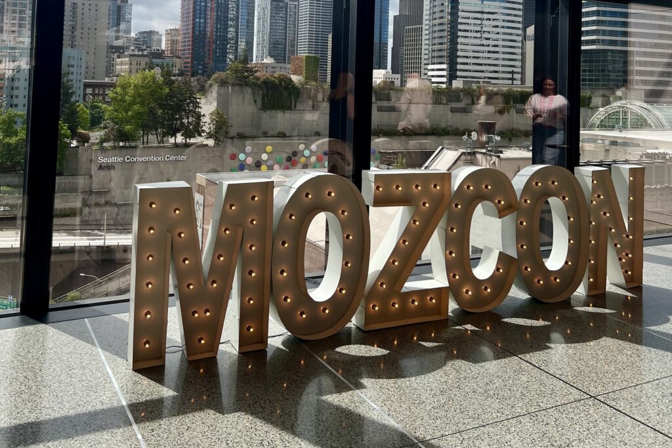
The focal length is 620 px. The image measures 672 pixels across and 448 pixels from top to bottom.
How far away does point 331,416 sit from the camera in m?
1.85

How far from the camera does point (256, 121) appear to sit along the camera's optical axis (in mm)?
3031

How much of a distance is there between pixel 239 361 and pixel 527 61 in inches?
103

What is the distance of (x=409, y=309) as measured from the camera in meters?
2.67

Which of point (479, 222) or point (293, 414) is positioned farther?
point (479, 222)

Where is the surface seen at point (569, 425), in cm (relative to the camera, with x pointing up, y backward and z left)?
(-59, -181, -68)

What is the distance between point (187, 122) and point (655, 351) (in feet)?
7.21

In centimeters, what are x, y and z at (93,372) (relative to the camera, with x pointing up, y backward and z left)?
(-51, -212, 83)

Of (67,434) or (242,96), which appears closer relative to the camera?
(67,434)

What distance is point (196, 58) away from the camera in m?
2.84

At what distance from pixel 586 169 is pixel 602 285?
60 cm

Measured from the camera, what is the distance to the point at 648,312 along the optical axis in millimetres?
2859

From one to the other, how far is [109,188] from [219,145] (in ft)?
1.77

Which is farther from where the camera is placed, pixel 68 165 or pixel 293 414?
pixel 68 165

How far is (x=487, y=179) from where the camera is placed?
2752 millimetres

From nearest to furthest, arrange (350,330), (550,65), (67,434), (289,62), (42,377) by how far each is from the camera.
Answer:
(67,434) < (42,377) < (350,330) < (289,62) < (550,65)

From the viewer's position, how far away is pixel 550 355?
7.71 feet

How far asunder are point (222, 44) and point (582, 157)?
247 centimetres

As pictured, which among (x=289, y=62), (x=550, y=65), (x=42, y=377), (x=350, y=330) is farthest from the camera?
(x=550, y=65)

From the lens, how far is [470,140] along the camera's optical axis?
11.8 ft

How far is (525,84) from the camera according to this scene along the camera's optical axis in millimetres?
3795

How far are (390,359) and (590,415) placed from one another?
2.32 feet

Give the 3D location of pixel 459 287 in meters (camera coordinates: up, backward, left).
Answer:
(-0.28, -2.74, -0.54)
